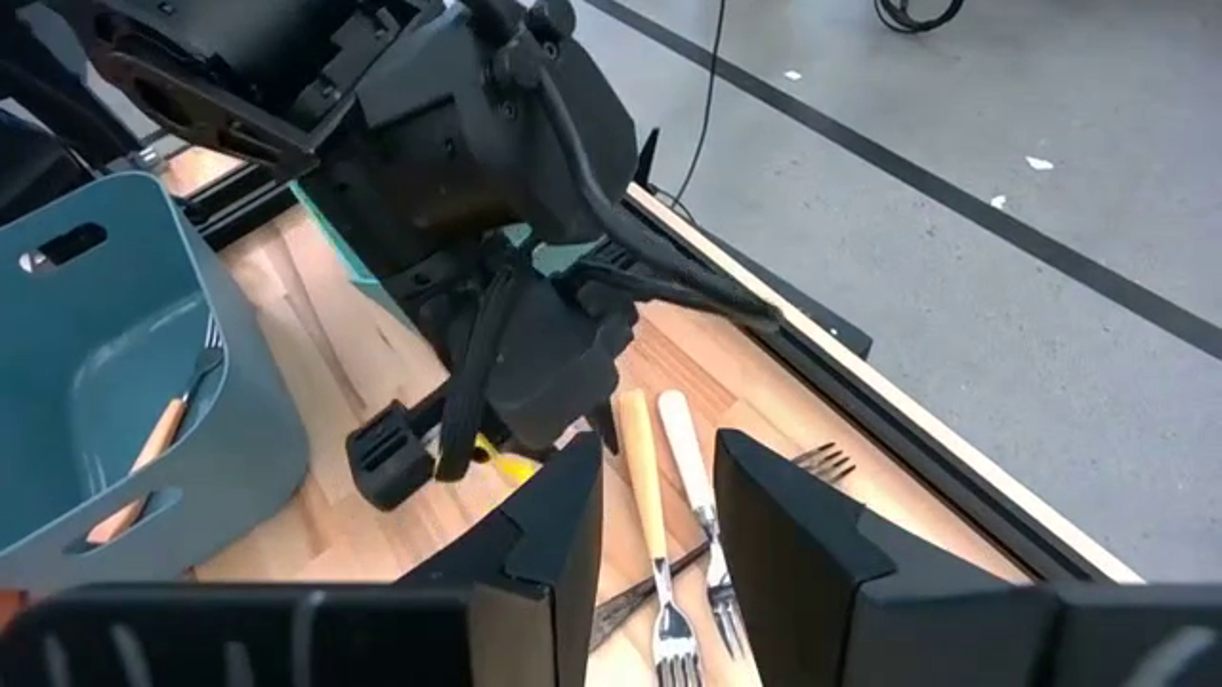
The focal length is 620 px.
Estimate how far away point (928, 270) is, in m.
1.43
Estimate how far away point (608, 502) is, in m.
0.38
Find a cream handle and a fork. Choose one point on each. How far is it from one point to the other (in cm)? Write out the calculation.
Cream handle: pixel (634, 407), depth ~ 40.9 cm
Fork: pixel (676, 657), depth ~ 32.9 cm
Offset in the image plane ~ 12.7 cm
Depth offset = 40.9 - 32.9 = 8.0 cm
Distance = sqrt(offset in the image plane**2 + depth offset**2) = sqrt(12.7**2 + 8.0**2) = 15.0 cm
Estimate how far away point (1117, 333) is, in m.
1.28
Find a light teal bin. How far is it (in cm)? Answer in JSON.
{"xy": [104, 313], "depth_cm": 49.9}
